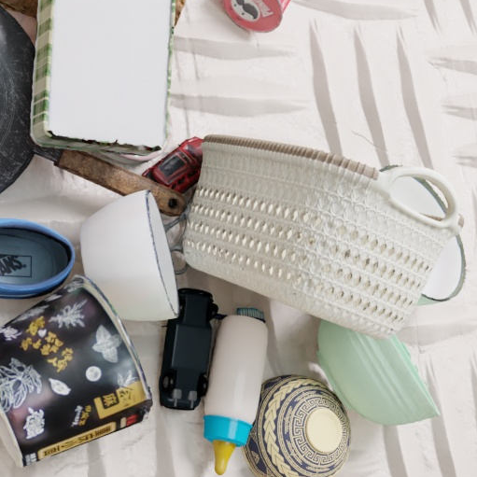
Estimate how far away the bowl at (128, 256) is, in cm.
74.8
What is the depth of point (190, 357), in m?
0.783
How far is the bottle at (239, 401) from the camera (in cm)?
80.1
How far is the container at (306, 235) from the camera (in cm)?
77.5
